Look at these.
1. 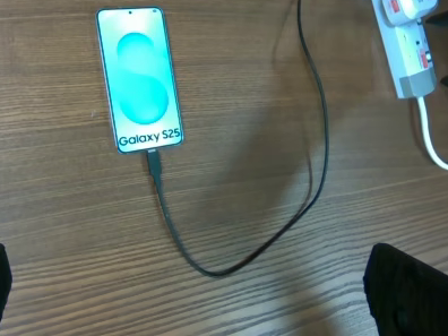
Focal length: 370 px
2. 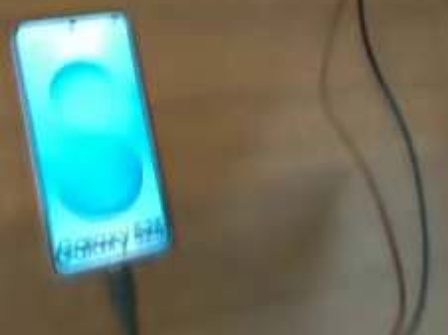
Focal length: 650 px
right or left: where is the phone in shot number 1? Left.
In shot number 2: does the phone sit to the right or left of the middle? Left.
